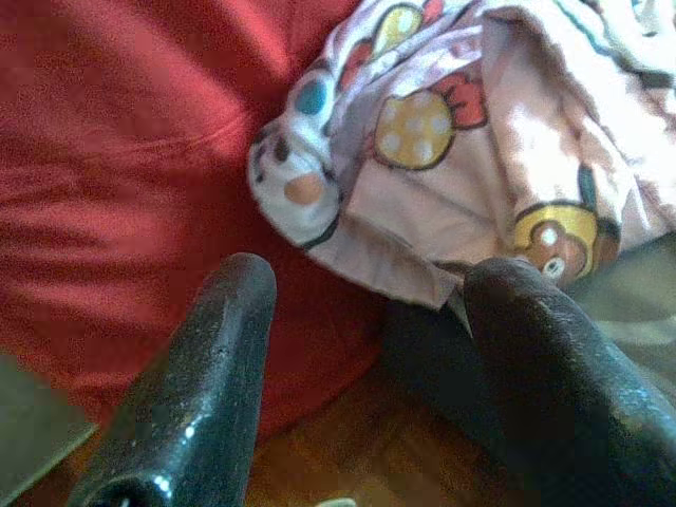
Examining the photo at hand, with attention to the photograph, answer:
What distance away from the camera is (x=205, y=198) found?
13.00 inches

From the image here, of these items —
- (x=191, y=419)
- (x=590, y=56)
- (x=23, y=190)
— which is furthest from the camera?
(x=590, y=56)

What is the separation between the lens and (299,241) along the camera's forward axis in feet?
1.149

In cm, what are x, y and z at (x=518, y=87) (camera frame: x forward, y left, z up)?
(29.6, -12.3, 11.7)

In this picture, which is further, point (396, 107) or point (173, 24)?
point (396, 107)

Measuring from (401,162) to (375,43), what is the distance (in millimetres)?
107

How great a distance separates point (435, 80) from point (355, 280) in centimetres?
17.6

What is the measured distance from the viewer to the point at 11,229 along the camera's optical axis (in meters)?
0.248

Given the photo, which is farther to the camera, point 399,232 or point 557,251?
point 399,232

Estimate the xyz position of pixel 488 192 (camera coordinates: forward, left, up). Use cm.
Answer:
(29.6, -10.2, 4.3)

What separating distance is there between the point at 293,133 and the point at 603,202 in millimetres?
214

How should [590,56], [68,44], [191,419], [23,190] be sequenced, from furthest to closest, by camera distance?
[590,56] > [23,190] > [68,44] > [191,419]

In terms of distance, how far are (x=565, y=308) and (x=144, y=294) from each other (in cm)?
33.5

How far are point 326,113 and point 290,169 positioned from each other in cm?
5.0

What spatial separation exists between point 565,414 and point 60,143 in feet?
0.861

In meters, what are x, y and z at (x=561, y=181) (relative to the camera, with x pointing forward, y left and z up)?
(0.272, -0.141, 0.047)

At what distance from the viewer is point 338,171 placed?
0.345 metres

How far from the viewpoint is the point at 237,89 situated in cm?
30.0

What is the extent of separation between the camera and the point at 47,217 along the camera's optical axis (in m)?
0.256

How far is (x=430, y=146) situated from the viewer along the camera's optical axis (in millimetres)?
311

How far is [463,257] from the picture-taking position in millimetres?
315

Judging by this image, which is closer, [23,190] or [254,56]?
[23,190]

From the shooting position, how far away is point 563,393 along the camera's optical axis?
64 mm
